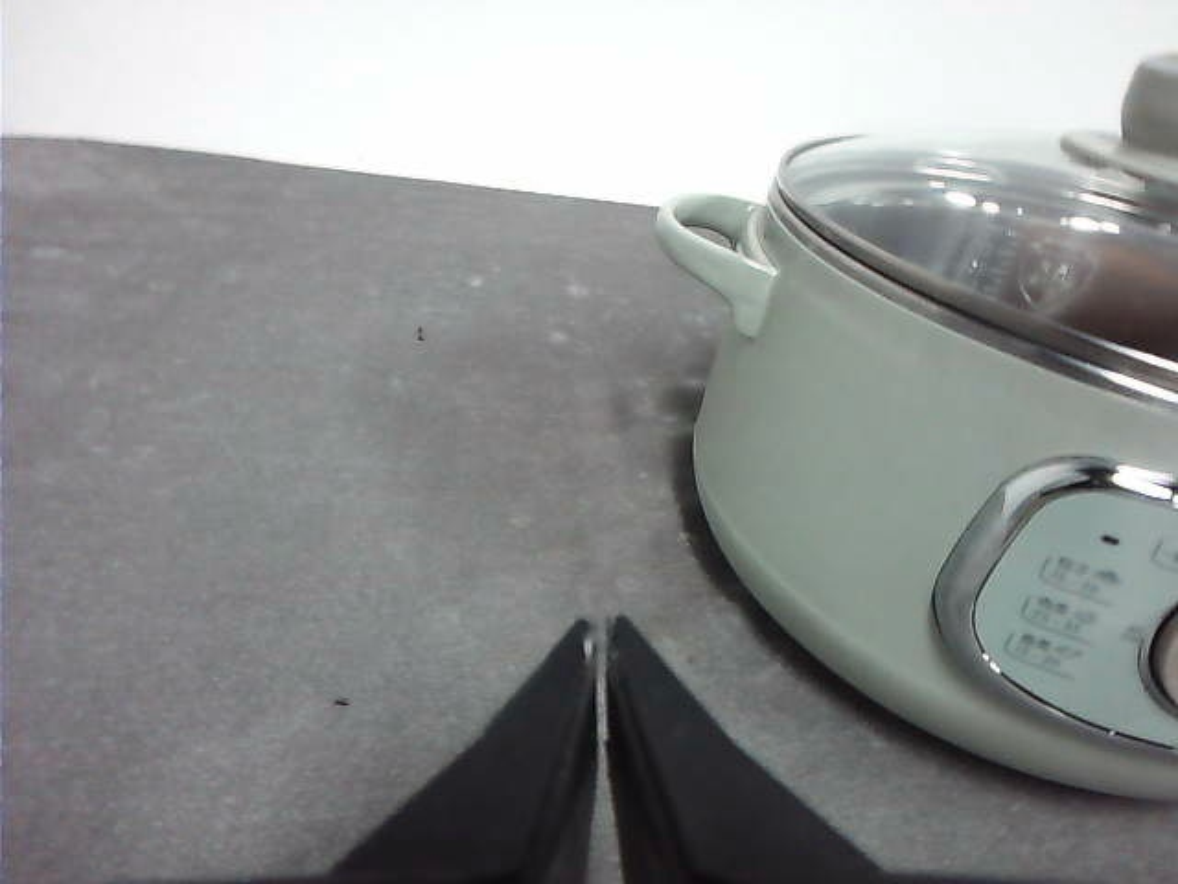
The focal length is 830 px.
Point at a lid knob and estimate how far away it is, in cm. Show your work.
Location: (1151, 100)
Endpoints: (1149, 58), (1149, 150)
Apparent size = 150 - 58 = 92 px
Real size ≈ 2.9 cm
Depth = focal length · real size / apparent size = 830 · 2.9 / 92 = 26.2 cm
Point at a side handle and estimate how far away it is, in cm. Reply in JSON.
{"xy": [742, 280], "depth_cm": 26.8}
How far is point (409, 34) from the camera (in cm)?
64.0
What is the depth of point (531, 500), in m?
0.350
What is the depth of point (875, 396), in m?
0.230
